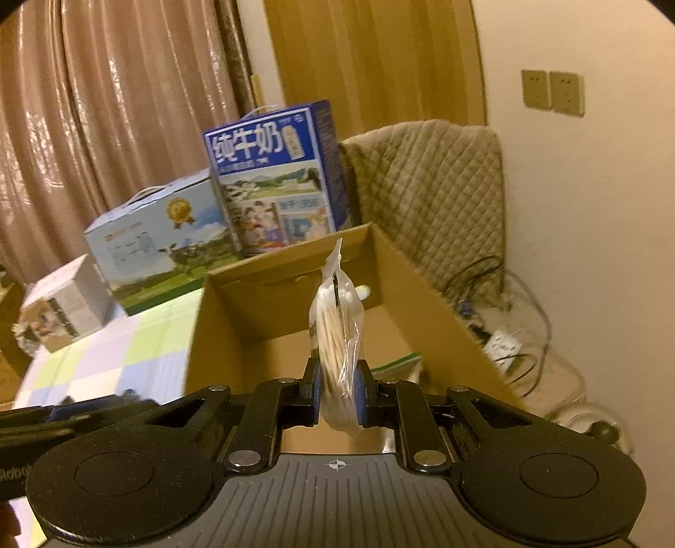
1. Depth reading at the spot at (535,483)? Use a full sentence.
The image puts the spot at (535,483) at a depth of 0.044 m.
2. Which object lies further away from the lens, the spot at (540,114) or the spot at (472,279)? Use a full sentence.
For the spot at (540,114) versus the spot at (472,279), the deeper object is the spot at (472,279).
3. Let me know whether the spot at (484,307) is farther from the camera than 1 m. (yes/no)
no
